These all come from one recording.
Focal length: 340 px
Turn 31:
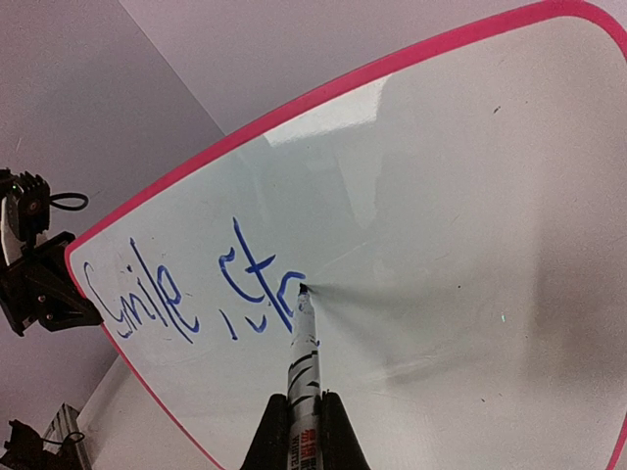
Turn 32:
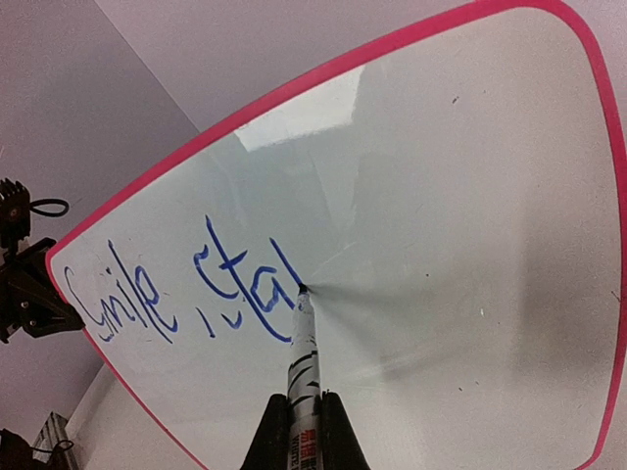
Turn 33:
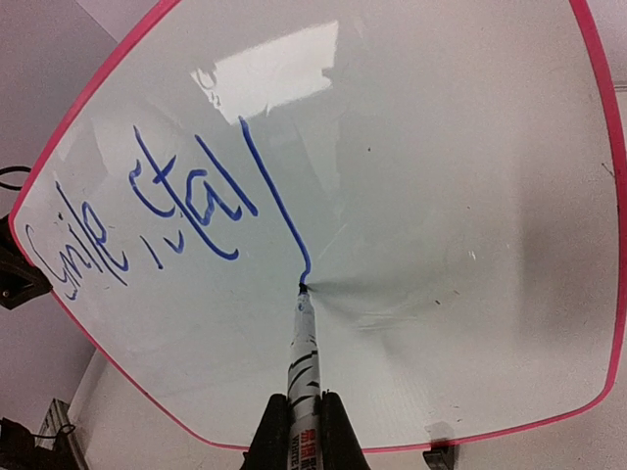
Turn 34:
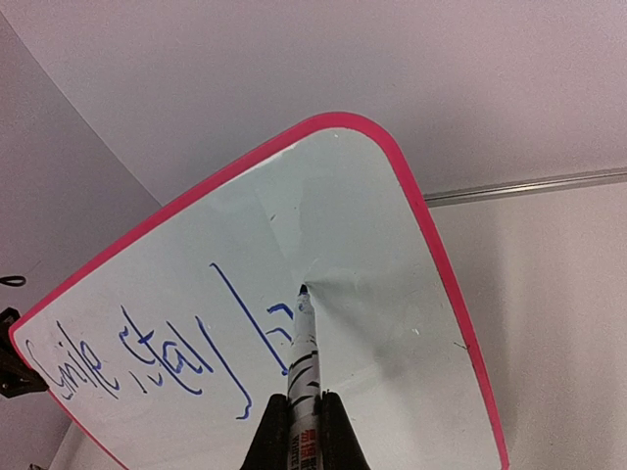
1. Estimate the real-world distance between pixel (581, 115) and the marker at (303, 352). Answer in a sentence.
A straight line from pixel (581, 115) to the marker at (303, 352) would be 433 mm long.
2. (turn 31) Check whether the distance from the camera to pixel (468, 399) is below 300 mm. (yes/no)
yes
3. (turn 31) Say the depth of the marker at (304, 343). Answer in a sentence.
The depth of the marker at (304, 343) is 113 mm.
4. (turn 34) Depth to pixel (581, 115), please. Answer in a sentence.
From the lens, pixel (581, 115) is about 302 mm away.
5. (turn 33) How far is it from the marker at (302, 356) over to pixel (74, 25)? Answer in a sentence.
In the real scene, the marker at (302, 356) and pixel (74, 25) are separated by 869 mm, point to point.
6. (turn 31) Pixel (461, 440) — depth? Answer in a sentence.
The distance between the lens and pixel (461, 440) is 157 mm.
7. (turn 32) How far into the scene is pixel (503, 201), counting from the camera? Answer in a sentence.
The camera's distance to pixel (503, 201) comes out to 111 mm.
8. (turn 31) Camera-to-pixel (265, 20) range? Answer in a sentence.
The camera depth at pixel (265, 20) is 485 mm.
